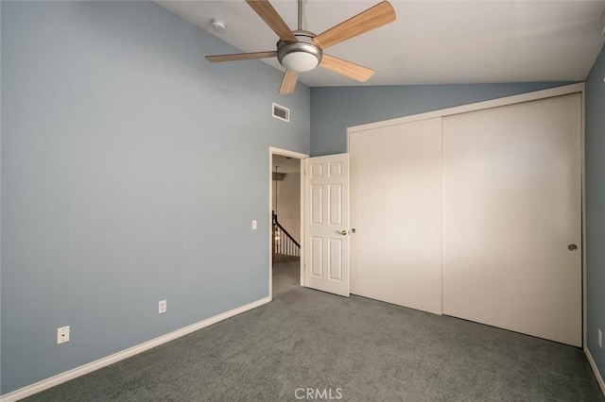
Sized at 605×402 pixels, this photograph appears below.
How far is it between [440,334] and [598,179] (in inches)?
72.8

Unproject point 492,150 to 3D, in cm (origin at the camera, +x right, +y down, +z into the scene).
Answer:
(201, -54, 283)

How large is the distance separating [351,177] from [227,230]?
188 cm

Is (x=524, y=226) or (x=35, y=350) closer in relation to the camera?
(x=35, y=350)

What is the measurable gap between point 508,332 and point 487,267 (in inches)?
25.9

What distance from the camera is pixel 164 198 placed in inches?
99.2

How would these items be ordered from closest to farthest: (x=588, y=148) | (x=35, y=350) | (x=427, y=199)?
(x=35, y=350), (x=588, y=148), (x=427, y=199)

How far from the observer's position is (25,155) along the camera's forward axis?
1806mm

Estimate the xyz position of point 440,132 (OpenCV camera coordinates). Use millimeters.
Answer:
(1624, -809, 3158)

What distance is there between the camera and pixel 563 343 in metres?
2.51

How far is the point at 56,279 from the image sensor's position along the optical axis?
1.93 m

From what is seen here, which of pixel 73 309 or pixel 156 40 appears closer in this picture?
pixel 73 309

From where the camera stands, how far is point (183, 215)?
266 cm

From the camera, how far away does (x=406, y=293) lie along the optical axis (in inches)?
134

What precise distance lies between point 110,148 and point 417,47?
2.76 meters

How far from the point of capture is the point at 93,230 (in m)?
2.09

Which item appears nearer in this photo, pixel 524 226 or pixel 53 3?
pixel 53 3

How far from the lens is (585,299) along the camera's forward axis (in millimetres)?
2379

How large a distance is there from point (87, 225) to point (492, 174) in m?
3.77

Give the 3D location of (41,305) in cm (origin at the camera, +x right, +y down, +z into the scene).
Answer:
(-183, 73, 187)

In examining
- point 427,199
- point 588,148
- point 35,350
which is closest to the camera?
point 35,350

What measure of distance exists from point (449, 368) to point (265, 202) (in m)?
2.53

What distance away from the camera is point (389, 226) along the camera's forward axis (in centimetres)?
352
